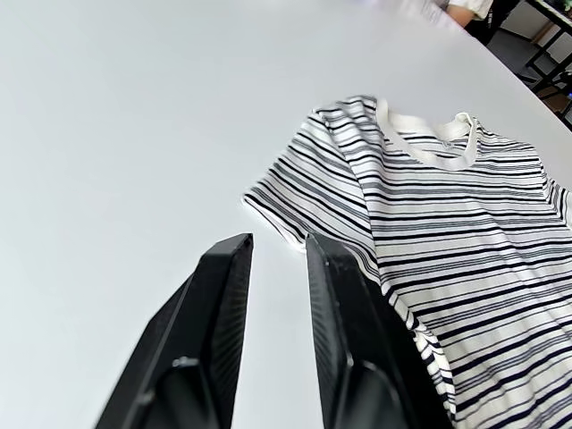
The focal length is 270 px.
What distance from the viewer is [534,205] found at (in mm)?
311

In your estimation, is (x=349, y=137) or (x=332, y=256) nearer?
(x=332, y=256)

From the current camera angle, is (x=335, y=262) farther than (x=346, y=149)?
No

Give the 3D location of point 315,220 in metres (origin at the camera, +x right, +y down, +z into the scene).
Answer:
(0.020, -0.007, 0.195)

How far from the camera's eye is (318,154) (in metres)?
0.232

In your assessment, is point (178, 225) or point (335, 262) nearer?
point (335, 262)

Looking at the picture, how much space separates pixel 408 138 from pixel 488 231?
0.121 m

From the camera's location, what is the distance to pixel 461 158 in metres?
0.306

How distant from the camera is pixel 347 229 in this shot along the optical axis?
0.199 meters

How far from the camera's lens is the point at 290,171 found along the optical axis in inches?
8.38

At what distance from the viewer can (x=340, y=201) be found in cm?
21.0

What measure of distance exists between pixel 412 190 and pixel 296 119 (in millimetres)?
125

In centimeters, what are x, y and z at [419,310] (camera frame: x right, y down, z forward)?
(9.0, 5.5, 18.5)

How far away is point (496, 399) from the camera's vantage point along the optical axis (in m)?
0.169

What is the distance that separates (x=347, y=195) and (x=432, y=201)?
0.094 meters

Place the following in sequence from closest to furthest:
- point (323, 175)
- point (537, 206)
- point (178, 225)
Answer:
point (178, 225), point (323, 175), point (537, 206)

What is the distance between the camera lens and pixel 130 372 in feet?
0.182

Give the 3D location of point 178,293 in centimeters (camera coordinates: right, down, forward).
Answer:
(-2.6, 1.5, 6.5)

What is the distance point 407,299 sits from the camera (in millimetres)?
186

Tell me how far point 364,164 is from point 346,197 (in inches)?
1.63

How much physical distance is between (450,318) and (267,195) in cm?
15.5

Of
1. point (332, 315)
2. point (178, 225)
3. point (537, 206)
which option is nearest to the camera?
point (332, 315)

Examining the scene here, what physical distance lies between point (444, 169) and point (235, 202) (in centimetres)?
22.9
